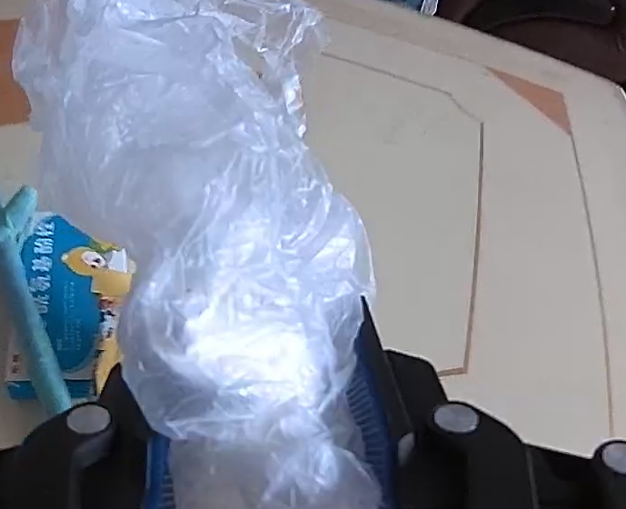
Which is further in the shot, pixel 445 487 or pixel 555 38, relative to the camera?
pixel 555 38

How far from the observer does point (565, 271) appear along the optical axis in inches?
14.81

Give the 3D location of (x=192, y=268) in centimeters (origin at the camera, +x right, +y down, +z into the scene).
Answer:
(-1.8, 0.2, 8.5)

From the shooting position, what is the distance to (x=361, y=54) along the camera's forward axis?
0.547 metres

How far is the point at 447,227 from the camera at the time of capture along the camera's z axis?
384 mm

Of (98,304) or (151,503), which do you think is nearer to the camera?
(151,503)

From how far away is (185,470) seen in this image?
0.260ft

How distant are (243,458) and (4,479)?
3.6 cm

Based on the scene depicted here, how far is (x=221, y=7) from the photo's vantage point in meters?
0.135

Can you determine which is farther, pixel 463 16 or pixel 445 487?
pixel 463 16

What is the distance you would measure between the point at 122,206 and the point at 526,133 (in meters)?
0.489

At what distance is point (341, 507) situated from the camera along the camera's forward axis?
0.077 metres

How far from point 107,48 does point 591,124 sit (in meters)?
0.581

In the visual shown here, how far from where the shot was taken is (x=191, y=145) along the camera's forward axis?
0.295 feet

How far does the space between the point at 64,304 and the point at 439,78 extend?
433mm

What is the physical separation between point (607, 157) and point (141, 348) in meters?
0.546

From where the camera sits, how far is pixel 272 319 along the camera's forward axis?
8.7 cm

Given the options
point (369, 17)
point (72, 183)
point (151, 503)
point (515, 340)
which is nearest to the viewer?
point (151, 503)

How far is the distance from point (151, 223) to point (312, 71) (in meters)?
0.449

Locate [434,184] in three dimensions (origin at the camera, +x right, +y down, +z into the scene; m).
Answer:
(0.093, -0.051, 0.417)

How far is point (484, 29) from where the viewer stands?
3.322ft

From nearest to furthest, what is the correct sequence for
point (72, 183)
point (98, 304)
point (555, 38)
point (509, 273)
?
point (72, 183) < point (98, 304) < point (509, 273) < point (555, 38)

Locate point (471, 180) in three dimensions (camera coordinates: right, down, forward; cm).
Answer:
(12.6, -5.7, 43.1)
